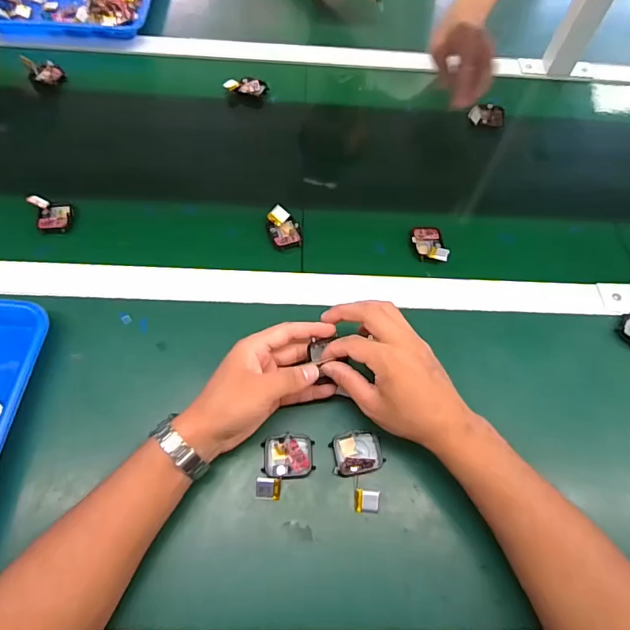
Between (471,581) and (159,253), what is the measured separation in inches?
18.26

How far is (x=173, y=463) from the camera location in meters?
0.353

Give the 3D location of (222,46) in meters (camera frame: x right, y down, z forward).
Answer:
(-0.151, -0.438, 0.712)

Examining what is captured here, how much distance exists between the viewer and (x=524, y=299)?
0.504m

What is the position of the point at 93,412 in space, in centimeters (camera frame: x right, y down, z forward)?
(-20.7, 9.1, 41.3)

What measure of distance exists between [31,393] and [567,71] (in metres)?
0.841

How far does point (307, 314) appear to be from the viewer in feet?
1.583

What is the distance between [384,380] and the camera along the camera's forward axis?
0.353 m

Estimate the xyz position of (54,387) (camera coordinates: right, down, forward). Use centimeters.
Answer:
(-24.2, 6.7, 41.1)

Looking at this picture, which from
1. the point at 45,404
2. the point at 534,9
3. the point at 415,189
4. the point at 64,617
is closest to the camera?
the point at 64,617

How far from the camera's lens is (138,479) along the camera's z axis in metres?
0.338

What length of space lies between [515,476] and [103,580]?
0.312 meters

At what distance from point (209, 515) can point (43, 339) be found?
0.754 feet

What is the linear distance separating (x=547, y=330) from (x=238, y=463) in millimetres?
363

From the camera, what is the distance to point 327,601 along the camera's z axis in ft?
1.177

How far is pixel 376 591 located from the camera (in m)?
0.363

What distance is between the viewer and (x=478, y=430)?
0.357 m

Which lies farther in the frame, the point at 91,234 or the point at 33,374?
the point at 91,234

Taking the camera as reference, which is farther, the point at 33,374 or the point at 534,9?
the point at 534,9

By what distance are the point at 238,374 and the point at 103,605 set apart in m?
0.189

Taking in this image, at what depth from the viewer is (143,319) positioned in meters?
0.464

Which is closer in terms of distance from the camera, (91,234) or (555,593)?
(555,593)

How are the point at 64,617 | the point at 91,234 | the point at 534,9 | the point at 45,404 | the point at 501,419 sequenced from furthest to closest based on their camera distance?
the point at 534,9
the point at 91,234
the point at 501,419
the point at 45,404
the point at 64,617
